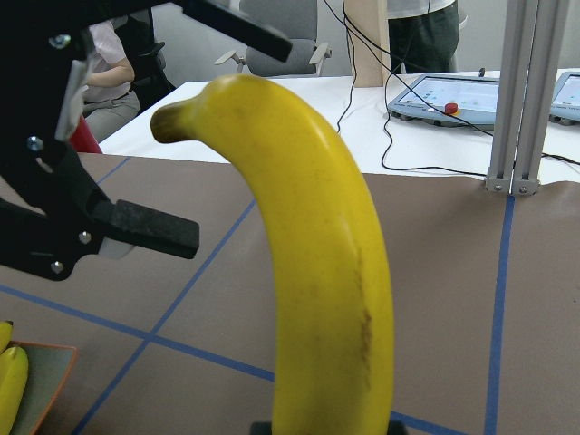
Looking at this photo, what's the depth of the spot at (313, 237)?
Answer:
10.6 centimetres
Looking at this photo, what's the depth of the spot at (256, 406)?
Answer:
44.0 centimetres
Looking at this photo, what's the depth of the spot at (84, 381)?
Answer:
51.1 centimetres
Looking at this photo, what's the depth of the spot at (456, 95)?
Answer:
107.8 centimetres
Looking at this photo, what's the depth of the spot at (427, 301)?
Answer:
49.8 centimetres
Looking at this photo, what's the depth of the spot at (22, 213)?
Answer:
20.2 centimetres
